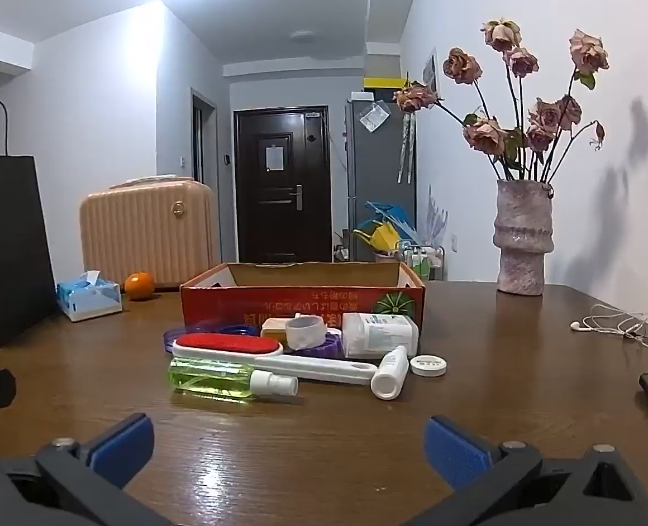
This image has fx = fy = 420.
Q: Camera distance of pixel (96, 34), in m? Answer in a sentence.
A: Pixel (96, 34) lies at roughly 2.756 metres from the camera.
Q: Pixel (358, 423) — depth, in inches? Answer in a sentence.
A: Pixel (358, 423) has a depth from the camera of 12.7 inches.
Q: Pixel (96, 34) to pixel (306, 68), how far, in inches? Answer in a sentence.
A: From pixel (96, 34) to pixel (306, 68) it is 98.9 inches.
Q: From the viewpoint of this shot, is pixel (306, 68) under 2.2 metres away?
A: no
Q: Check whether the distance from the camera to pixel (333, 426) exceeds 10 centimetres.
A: yes
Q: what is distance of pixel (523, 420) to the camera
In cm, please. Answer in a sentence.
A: The range from the camera to pixel (523, 420) is 31.5 centimetres.
